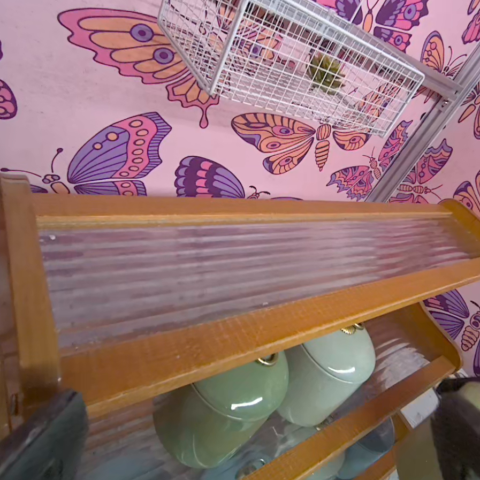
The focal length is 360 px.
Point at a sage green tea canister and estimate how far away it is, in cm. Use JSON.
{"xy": [210, 416], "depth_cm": 21.3}
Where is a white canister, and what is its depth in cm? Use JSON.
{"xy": [330, 363], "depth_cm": 26.7}
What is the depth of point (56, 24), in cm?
37.2
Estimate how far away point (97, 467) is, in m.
0.26
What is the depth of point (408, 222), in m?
0.39
